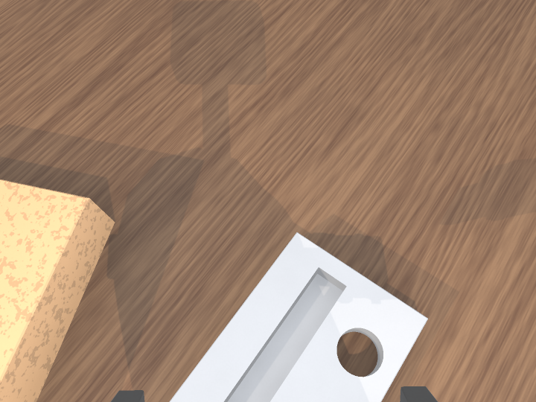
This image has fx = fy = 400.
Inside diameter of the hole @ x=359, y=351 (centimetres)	2.4
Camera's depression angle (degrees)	64
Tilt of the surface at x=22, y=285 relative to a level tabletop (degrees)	0
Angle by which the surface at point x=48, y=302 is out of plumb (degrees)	0
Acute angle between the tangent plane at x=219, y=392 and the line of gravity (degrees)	90
